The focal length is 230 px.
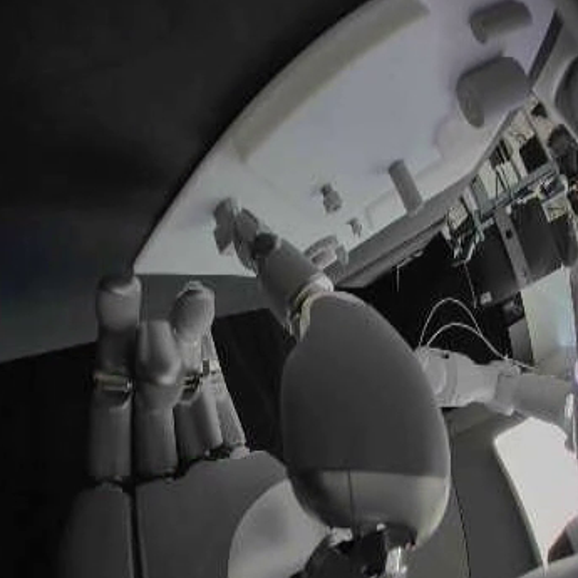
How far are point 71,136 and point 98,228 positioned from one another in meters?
0.055

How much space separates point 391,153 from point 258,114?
0.112 m

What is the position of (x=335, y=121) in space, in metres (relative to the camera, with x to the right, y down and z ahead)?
(0.025, -0.068, 0.104)

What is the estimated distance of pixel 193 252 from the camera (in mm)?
171

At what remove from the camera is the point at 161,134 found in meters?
0.084

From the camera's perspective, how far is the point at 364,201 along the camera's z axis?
253 millimetres

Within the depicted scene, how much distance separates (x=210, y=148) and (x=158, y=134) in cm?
3.0

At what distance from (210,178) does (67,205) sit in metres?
0.077

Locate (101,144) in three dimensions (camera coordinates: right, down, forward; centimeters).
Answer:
(-7.5, -5.2, 6.7)

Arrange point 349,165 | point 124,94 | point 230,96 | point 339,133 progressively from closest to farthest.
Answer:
1. point 124,94
2. point 230,96
3. point 339,133
4. point 349,165

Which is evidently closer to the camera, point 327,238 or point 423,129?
point 423,129

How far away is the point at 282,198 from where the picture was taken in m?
0.173

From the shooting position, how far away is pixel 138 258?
0.456ft

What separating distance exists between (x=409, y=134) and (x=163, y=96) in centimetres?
16.0

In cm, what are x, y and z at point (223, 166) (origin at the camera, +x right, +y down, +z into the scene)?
(-3.4, -5.4, 11.4)

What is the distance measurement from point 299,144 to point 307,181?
1.37 inches

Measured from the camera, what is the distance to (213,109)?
0.090 meters

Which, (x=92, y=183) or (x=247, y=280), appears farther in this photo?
(x=247, y=280)

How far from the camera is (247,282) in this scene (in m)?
0.314

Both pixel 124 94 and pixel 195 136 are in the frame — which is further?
pixel 195 136

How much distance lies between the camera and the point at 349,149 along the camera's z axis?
0.131 meters

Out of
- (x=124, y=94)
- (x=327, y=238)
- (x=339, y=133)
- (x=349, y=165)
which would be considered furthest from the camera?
(x=327, y=238)

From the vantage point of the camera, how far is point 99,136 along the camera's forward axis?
0.210ft
